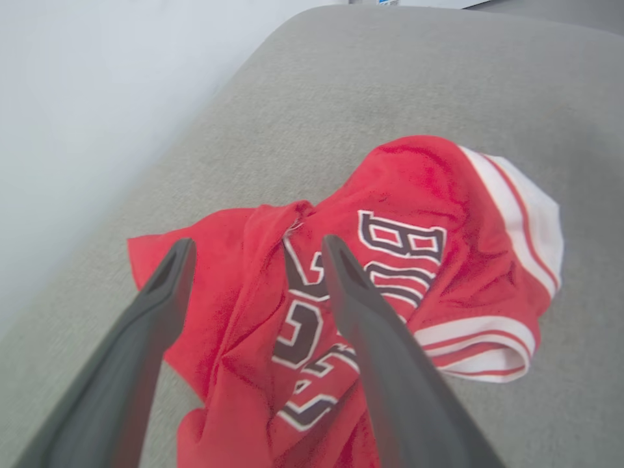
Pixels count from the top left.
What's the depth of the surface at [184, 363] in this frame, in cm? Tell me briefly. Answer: About 19.7 centimeters from the camera.
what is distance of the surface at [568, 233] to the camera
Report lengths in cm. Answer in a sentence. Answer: Its depth is about 26.7 centimeters.
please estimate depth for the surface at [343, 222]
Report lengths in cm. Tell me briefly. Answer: About 23.3 centimeters from the camera.
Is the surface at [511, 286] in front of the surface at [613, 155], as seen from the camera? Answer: Yes
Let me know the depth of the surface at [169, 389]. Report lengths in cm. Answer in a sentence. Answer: The surface at [169, 389] sits about 21.7 centimeters away.
